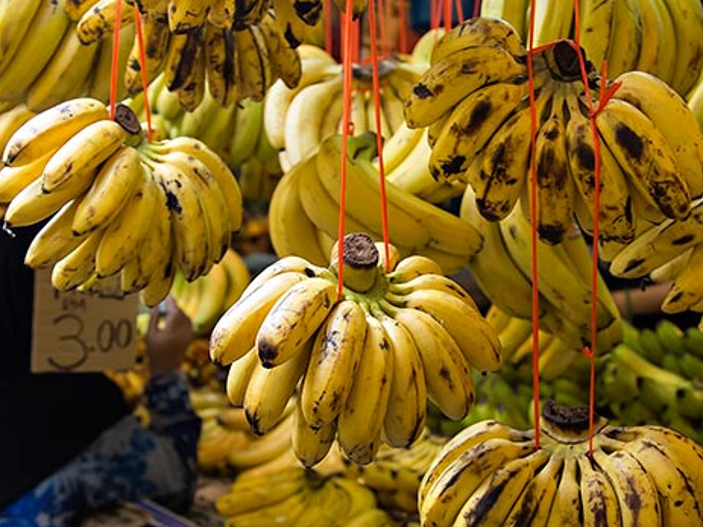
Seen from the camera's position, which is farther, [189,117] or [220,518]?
[220,518]

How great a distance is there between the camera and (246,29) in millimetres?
1606

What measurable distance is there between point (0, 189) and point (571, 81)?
2.37ft

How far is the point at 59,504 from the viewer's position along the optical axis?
267cm

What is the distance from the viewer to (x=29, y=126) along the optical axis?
4.90 ft

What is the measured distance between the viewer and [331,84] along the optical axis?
1.85 m

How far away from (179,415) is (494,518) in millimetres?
1765

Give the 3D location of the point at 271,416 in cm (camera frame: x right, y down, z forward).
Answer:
(-9, 17, 128)

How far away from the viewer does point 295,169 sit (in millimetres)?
1614

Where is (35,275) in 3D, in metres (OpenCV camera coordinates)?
(-0.67, 0.03, 2.51)

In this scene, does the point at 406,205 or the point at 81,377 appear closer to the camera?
the point at 406,205

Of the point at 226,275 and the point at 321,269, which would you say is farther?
the point at 226,275

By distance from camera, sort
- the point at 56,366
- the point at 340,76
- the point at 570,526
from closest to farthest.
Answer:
the point at 570,526, the point at 340,76, the point at 56,366

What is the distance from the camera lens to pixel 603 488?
49.5 inches

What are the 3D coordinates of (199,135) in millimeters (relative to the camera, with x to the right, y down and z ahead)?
(-275, -232, 2151)

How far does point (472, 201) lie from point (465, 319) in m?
0.29

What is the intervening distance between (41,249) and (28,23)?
0.47m

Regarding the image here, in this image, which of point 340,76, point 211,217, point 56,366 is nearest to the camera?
point 211,217

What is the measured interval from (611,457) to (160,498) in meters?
1.70

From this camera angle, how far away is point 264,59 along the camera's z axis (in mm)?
1643

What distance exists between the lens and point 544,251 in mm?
1548

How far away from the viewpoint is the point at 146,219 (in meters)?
1.43

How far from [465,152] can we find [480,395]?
5.04 ft
